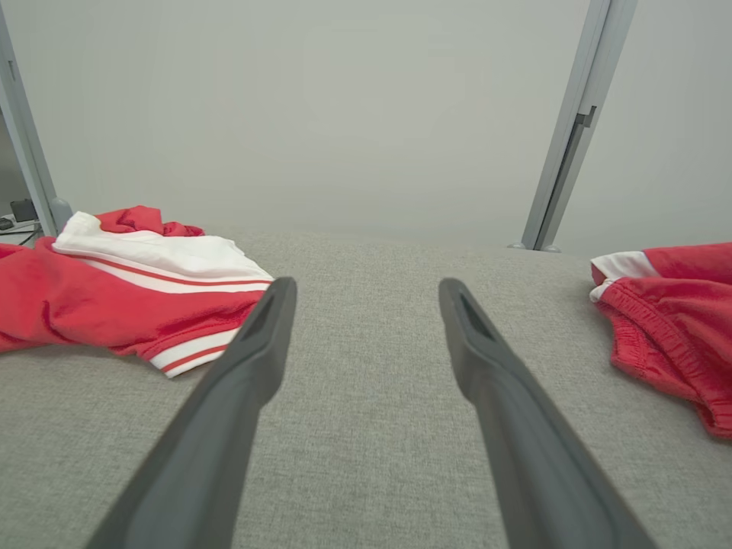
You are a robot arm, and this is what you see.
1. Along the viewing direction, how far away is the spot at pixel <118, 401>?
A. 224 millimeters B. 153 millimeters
A
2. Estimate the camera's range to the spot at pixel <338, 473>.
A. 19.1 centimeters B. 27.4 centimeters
A
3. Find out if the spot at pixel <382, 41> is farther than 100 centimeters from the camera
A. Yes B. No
B
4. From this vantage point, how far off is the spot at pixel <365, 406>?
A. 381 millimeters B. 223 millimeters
B
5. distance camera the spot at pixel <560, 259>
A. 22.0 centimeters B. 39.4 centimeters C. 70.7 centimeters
B
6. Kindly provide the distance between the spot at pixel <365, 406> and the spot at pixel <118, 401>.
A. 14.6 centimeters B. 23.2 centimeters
A
